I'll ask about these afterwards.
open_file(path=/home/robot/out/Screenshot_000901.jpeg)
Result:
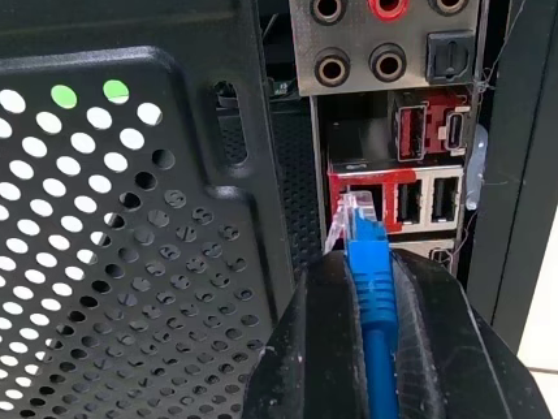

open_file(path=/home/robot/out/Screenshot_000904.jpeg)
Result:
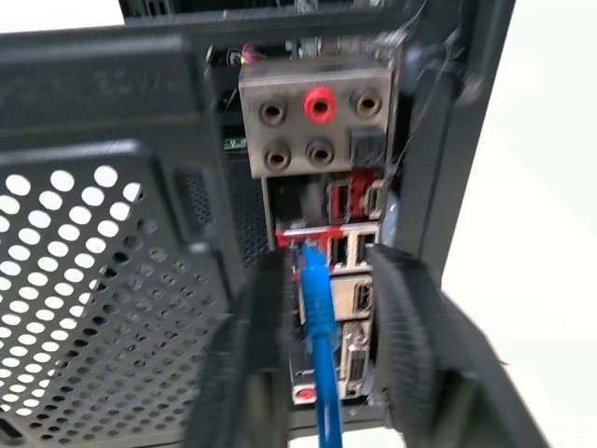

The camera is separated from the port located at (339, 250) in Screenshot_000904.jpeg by 121 mm.
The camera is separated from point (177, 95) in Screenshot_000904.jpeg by 82 mm.
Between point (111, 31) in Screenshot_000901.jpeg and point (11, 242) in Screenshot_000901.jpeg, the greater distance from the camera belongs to point (11, 242) in Screenshot_000901.jpeg.
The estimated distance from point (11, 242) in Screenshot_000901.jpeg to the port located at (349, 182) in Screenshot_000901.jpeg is 82 mm.
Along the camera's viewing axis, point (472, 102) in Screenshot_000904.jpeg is 87 mm out.
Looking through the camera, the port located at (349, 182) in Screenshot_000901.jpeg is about 120 mm away.
